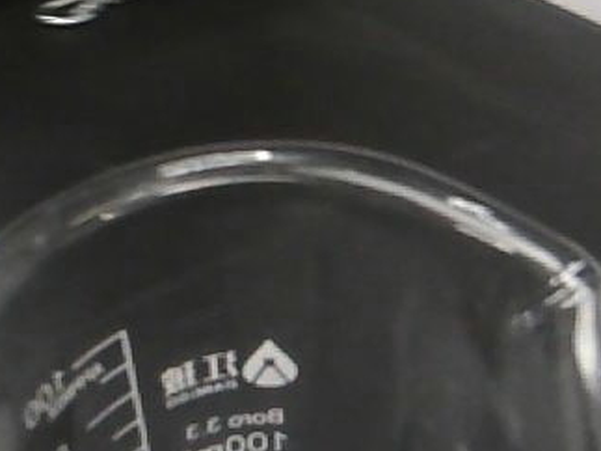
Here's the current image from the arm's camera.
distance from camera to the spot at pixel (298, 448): 127 millimetres.
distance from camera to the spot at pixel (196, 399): 119 millimetres.
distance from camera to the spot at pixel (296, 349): 120 millimetres.
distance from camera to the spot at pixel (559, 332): 98 millimetres.
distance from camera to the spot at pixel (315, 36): 808 millimetres.
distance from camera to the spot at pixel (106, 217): 104 millimetres.
